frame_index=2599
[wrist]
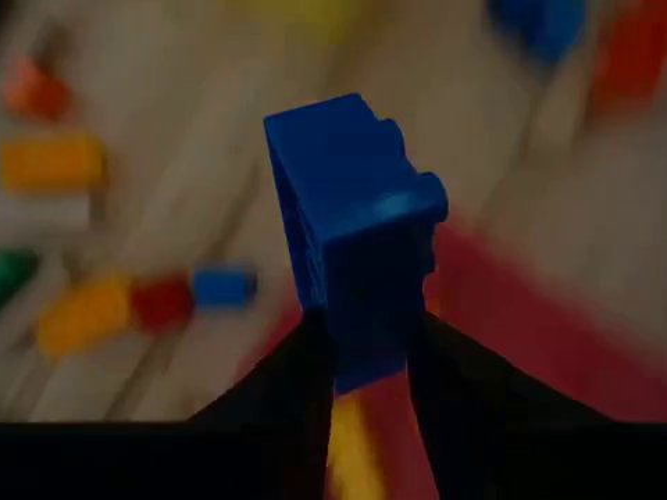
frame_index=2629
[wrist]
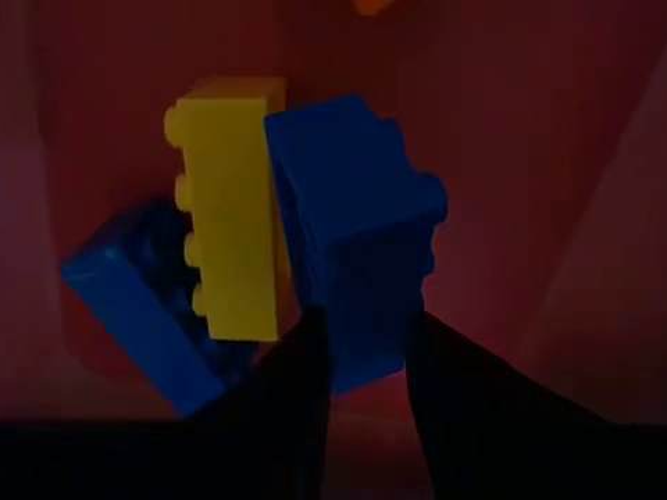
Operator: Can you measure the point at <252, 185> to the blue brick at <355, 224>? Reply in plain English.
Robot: They're about 4.4 cm apart.
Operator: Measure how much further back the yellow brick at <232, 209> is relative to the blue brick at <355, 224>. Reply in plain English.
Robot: The gap is 3.9 cm.
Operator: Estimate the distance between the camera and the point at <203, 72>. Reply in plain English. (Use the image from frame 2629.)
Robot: The depth is 12.5 cm.
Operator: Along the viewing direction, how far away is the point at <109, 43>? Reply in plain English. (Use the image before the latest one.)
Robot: Depth: 32.9 cm.
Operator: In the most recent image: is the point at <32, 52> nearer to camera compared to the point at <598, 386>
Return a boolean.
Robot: true
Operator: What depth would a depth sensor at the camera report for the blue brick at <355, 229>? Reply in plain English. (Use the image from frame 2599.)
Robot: Its depth is about 6.8 cm.
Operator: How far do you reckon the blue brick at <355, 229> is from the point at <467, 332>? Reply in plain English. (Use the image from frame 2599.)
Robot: I get 24.2 cm.
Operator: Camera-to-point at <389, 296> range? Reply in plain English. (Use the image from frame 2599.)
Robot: 8.5 cm from the camera.
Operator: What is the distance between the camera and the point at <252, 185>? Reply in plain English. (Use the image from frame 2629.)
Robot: About 10.4 cm.
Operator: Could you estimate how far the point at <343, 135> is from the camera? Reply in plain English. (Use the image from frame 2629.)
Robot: 7.9 cm or so.
